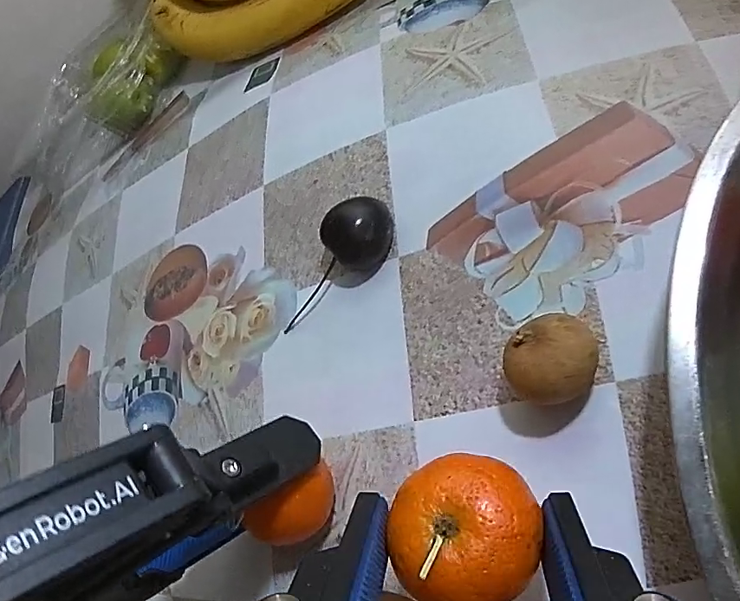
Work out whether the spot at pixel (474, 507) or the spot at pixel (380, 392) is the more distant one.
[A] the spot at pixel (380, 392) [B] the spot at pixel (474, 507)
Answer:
A
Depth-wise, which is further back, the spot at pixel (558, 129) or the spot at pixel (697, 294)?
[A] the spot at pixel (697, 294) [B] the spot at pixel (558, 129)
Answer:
B
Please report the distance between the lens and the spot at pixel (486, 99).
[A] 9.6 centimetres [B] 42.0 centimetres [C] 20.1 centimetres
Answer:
C
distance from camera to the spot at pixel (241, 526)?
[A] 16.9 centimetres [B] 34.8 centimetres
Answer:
A
